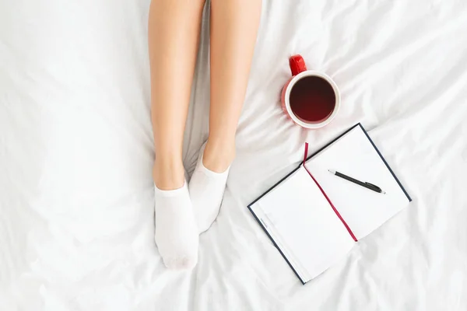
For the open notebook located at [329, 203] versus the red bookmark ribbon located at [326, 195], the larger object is the open notebook.
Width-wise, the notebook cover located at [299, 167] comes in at 0.3 metres.
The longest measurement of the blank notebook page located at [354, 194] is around 0.2 metres.
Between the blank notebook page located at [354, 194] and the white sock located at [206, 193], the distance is 0.3 metres.
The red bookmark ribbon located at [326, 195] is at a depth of 1.3 metres.
